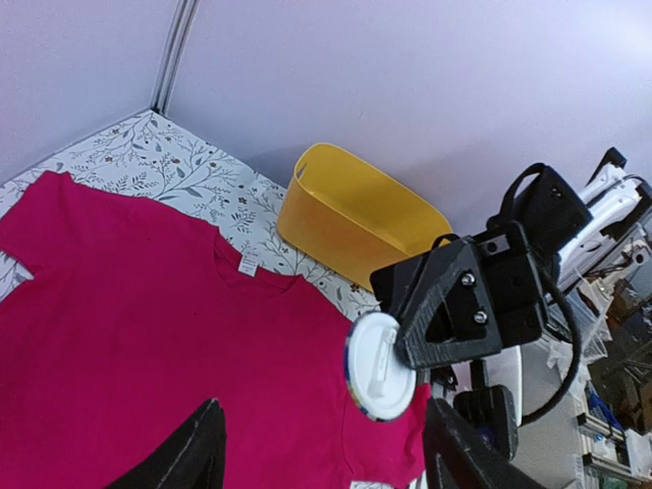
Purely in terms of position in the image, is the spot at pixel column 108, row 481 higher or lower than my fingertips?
Lower.
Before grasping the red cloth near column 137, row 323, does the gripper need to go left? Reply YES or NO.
YES.
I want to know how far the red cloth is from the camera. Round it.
Around 36 cm.
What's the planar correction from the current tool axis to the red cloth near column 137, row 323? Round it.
22 cm left, 16 cm down.
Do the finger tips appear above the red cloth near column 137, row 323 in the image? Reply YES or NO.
NO.
